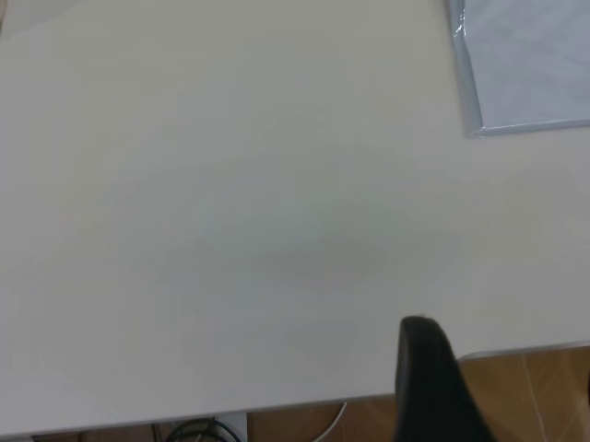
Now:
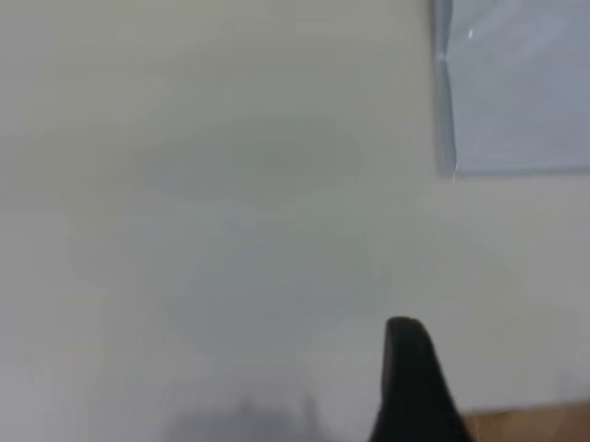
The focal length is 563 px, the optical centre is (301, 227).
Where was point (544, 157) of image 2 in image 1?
[568, 113]
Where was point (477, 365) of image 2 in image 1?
[520, 308]
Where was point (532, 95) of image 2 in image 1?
[549, 60]
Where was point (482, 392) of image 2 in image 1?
[528, 334]
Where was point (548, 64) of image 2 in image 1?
[561, 33]
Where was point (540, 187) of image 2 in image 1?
[567, 140]
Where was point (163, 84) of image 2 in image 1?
[200, 81]
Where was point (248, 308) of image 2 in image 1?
[286, 267]
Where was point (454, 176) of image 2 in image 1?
[479, 137]
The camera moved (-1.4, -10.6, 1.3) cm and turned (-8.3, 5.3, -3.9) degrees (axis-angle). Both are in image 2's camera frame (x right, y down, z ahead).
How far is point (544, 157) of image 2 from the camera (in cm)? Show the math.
In image 1: (568, 113)
Lens distortion: small
Without the rotation = (568, 113) rotated by (8.3, -5.3, 3.9) degrees = (525, 48)
Shift in y = 48 - 157 = -109 px
Pixels from centre = 48 - 227 = -179 px
Depth = (focal length * move down - pixels from centre * move ahead) / shift = (563 * (-10.6) - (-179) * 1.3) / (-109) = (-5967.8 - (-232.7)) / (-109) = -5735.1 / (-109) = 52.6 cm
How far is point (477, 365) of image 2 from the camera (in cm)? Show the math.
In image 1: (520, 308)
Lens distortion: small
Without the rotation = (520, 308) rotated by (8.3, -5.3, 3.9) degrees = (457, 237)
Shift in y = 237 - 365 = -128 px
Pixels from centre = 237 - 227 = 10 px
Depth = (focal length * move down - pixels from centre * move ahead) / shift = (563 * (-10.6) - 10 * 1.3) / (-128) = (-5967.8 - 13) / (-128) = -5980.8 / (-128) = 46.7 cm
